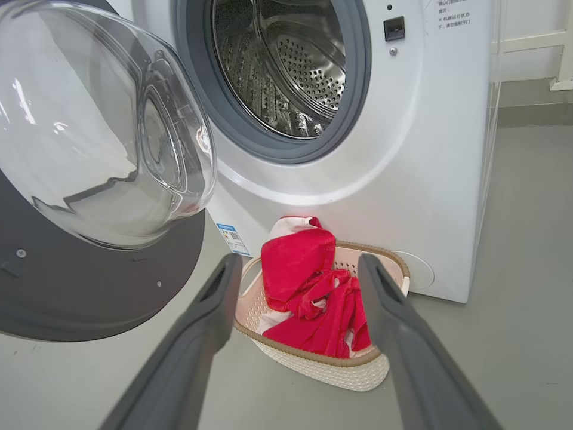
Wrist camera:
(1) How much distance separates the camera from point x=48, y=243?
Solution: roughly 264mm
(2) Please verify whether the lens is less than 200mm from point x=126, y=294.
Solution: nope
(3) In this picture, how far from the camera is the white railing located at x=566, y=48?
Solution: roughly 805mm
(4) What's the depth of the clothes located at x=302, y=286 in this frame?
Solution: roughly 539mm
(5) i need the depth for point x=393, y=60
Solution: roughly 338mm
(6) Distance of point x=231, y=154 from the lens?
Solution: roughly 589mm
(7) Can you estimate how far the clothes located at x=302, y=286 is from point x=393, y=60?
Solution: roughly 386mm
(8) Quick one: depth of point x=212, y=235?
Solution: roughly 989mm
